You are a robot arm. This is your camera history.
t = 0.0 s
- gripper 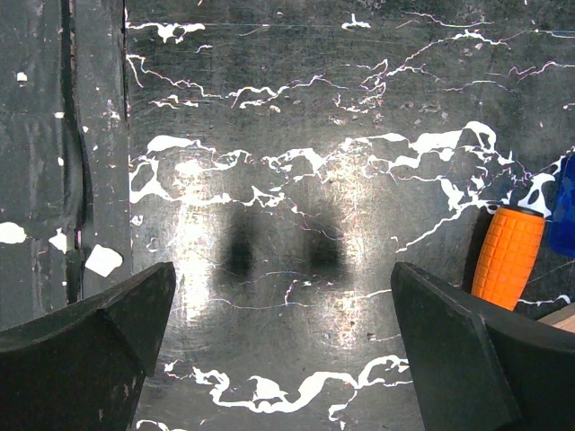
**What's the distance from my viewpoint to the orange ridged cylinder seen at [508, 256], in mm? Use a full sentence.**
The orange ridged cylinder seen at [508, 256] lies at roughly 209 millimetres from the camera.

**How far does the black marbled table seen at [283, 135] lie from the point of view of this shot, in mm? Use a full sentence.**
Measured from the camera, the black marbled table seen at [283, 135] is 227 millimetres away.

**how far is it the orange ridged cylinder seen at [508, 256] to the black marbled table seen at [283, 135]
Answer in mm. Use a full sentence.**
The straight-line distance between the orange ridged cylinder seen at [508, 256] and the black marbled table seen at [283, 135] is 141 millimetres.

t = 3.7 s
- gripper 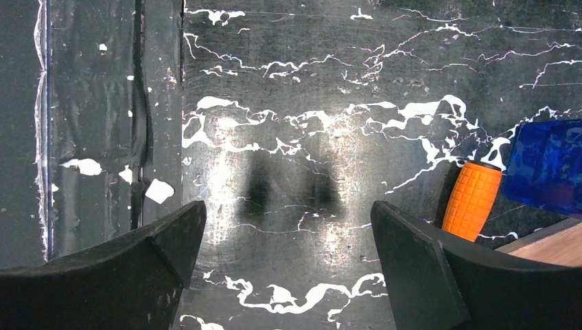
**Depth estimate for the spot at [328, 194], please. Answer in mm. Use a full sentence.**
In this image, the depth of the spot at [328, 194] is roughly 229 millimetres.

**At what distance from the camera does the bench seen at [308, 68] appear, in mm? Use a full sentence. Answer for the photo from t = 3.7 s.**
The bench seen at [308, 68] appears at a camera distance of 223 millimetres.

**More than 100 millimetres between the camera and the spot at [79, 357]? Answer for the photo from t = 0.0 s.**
no

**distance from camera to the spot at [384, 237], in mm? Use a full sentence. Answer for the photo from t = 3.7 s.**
In camera coordinates, the spot at [384, 237] has a depth of 129 millimetres.

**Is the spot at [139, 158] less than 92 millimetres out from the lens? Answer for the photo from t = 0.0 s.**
no

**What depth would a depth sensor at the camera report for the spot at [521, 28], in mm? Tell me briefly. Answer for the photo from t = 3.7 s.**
The spot at [521, 28] sits 223 millimetres from the camera.

